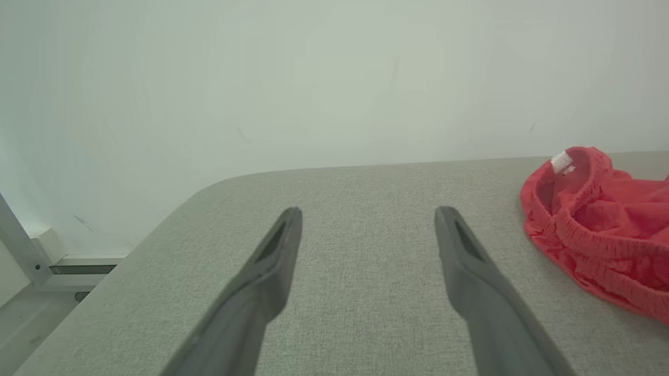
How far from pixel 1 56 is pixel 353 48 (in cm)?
75.3

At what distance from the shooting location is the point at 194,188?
79.7 cm

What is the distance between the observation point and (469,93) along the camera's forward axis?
0.635 m

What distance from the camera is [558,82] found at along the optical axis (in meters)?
0.604

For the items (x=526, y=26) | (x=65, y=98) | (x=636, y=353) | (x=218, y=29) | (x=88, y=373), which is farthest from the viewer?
(x=65, y=98)

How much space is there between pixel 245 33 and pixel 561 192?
0.597 metres

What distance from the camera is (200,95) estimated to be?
0.711 m

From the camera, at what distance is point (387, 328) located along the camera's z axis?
0.806 feet

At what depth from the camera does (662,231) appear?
22.0cm

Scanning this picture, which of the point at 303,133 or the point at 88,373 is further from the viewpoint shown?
the point at 303,133

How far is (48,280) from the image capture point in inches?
35.77

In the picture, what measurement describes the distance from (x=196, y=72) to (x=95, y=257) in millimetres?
618

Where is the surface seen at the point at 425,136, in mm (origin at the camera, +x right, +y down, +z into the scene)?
(190, -107, 681)

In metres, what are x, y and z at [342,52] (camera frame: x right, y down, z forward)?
(0.017, -0.254, 0.638)

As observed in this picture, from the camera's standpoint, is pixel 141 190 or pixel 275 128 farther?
pixel 141 190

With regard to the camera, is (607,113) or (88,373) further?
(607,113)

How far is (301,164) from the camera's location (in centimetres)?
73.4

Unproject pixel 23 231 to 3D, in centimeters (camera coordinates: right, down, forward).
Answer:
(-79.7, 11.3, 88.2)

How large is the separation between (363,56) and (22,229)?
0.958 m

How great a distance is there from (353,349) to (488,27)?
1.961 feet

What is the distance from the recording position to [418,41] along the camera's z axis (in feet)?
2.007

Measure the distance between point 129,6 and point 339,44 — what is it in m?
0.404

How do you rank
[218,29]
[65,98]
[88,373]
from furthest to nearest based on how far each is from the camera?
[65,98] → [218,29] → [88,373]
